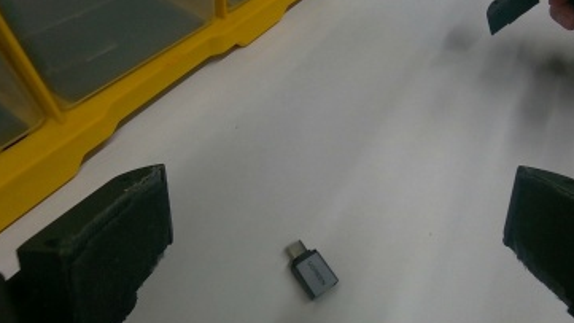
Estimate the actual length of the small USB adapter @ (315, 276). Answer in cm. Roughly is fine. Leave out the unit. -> 3
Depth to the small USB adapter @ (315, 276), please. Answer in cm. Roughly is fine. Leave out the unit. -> 16
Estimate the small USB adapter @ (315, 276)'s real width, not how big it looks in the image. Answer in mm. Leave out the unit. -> 15
